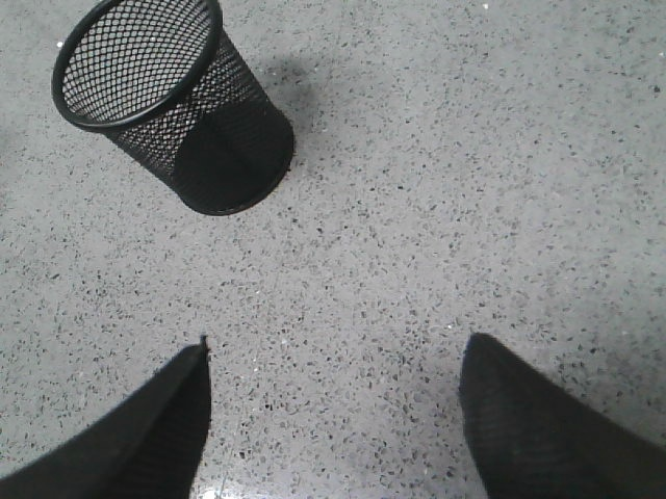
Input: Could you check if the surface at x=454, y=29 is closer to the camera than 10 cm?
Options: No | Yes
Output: No
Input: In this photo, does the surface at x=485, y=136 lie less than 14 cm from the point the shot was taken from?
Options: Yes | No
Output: No
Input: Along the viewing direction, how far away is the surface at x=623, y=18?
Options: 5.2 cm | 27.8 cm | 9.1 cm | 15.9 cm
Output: 27.8 cm
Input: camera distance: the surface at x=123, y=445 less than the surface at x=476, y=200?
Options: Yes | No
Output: Yes
